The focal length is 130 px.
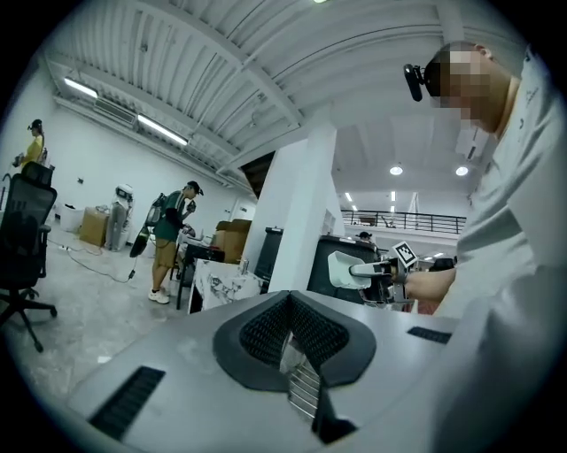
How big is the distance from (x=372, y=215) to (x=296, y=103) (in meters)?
7.226

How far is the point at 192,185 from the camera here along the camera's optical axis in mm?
1625

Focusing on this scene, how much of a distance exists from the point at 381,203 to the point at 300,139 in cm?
717.6

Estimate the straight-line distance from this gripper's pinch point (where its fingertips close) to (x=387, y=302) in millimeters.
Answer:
356

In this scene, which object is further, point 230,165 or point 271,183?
point 230,165

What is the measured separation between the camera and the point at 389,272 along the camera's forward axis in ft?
0.941

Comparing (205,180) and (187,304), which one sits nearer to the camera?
(187,304)

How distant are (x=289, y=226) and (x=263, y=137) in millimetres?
1873

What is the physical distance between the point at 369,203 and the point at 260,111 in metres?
7.619

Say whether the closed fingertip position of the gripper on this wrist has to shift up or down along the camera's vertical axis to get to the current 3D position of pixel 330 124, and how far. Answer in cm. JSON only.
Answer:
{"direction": "up", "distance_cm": 125.6}

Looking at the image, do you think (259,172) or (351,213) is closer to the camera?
(259,172)

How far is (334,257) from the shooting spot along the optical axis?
0.956 ft

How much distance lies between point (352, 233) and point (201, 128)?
22.559 ft

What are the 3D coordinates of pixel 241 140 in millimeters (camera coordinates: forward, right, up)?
(2378, -912, 1763)

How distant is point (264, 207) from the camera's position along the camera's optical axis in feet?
6.112

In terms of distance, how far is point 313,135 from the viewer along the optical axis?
1294 millimetres

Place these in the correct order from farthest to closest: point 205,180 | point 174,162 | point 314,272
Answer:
point 205,180 → point 174,162 → point 314,272

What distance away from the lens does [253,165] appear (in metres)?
2.853

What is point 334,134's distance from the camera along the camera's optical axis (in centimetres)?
137.4

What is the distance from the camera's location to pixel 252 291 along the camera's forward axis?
3.462 feet

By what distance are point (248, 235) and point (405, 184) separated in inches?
304.20

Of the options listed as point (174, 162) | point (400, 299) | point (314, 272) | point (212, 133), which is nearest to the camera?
point (400, 299)

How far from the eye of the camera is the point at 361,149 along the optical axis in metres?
4.683

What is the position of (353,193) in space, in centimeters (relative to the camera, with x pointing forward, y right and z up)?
(751.3, 410.1, 202.6)

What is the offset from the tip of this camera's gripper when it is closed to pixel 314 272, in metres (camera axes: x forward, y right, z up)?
(1.065, 0.246, -0.372)

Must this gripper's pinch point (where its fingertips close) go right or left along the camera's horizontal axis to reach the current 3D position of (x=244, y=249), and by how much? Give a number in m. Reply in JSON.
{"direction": "left", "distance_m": 0.586}

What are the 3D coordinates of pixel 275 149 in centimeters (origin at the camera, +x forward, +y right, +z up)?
(210.8, -17.7, 133.4)
